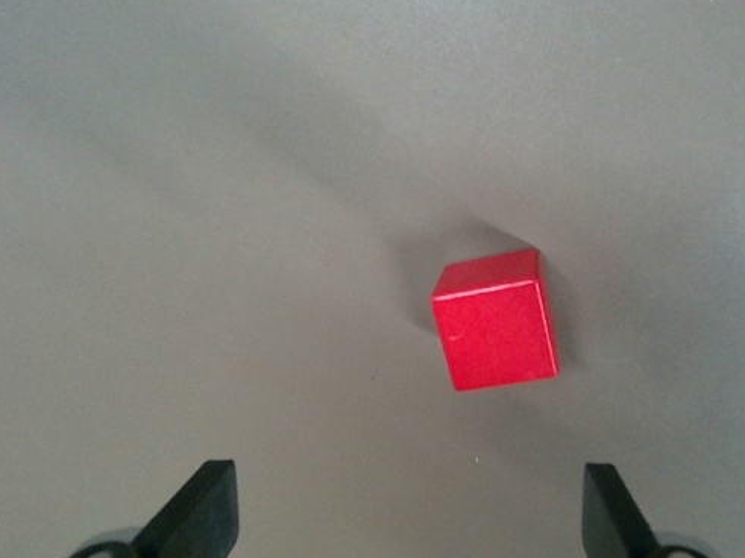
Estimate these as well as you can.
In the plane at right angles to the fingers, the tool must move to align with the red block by 2.9 cm right and 4.1 cm up.
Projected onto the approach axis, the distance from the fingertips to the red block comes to 9.5 cm.
